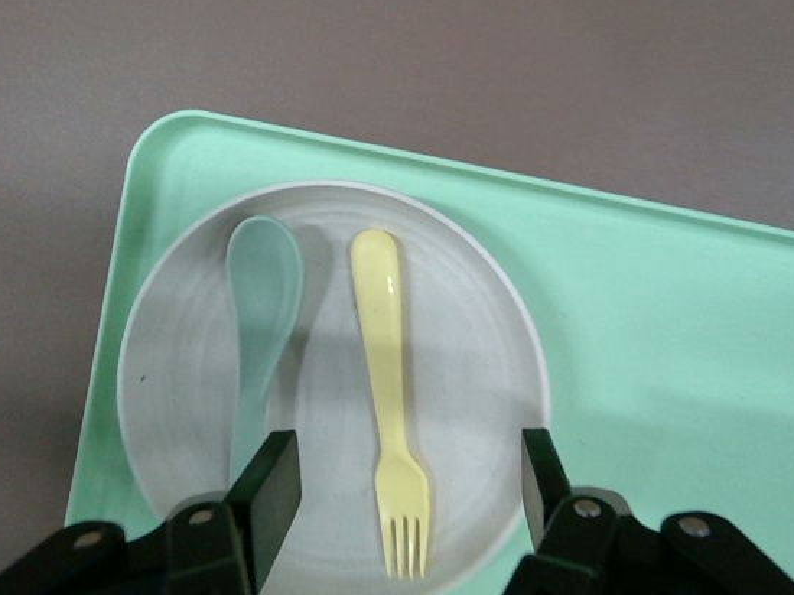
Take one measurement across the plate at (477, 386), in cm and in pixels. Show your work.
Real size ~ 19.6 cm
Edges: (119, 388), (547, 388)
Size in pixels = 547 - 119 = 428 px
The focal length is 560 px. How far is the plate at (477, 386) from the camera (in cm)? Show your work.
Distance from the camera = focal length * real size / size in pixels = 560 * 19.6 / 428 = 25.6 cm
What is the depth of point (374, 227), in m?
0.263
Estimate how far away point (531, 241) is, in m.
0.261
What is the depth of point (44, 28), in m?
0.287
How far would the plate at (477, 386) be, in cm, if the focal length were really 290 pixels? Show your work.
Distance from the camera = focal length * real size / size in pixels = 290 * 19.6 / 428 = 13.3 cm
